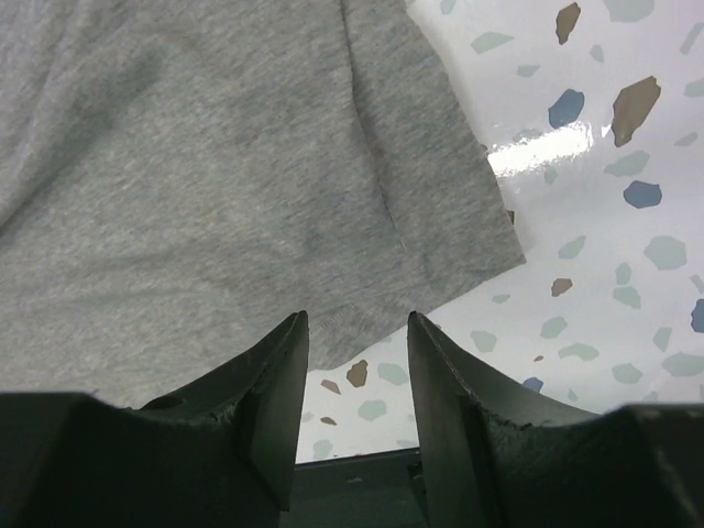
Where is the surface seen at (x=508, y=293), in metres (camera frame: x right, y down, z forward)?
(0.073, 0.011, 0.214)

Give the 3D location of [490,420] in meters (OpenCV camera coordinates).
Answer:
(0.018, 0.021, 0.061)

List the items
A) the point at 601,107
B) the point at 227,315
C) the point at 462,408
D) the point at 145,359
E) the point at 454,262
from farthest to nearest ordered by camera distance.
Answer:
the point at 145,359, the point at 227,315, the point at 454,262, the point at 601,107, the point at 462,408

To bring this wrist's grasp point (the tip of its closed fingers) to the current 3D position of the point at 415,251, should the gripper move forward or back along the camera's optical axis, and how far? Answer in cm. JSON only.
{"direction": "forward", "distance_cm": 6.1}

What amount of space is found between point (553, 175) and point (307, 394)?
0.594 feet

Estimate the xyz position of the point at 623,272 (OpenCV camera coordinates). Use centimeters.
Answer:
(12.3, 0.1, 20.1)

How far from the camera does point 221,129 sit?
192 mm

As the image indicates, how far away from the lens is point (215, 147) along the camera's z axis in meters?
0.197

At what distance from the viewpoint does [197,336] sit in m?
0.252

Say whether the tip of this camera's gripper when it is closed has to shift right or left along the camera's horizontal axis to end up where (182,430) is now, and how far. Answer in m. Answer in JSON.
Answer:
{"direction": "left", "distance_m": 0.018}

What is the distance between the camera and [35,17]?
18.2 centimetres

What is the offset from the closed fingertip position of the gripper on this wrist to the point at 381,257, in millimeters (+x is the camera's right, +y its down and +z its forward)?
(11, -24, 65)

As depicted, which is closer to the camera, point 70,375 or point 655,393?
point 655,393

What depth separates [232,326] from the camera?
0.245m

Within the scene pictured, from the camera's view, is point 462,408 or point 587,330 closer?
point 462,408

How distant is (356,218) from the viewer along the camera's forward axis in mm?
206

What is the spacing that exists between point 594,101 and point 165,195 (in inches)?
7.75

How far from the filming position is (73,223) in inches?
9.00

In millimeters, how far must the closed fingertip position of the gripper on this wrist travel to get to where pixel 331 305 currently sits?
82

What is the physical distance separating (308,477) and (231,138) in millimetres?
224

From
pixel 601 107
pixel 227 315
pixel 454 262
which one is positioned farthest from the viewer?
pixel 227 315

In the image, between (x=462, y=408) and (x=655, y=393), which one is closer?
(x=462, y=408)

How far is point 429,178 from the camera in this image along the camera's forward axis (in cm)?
19.6

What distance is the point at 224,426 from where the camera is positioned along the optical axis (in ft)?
0.199

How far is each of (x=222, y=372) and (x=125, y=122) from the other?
163 millimetres

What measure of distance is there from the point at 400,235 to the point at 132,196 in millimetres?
136

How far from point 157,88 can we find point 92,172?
6.0 centimetres
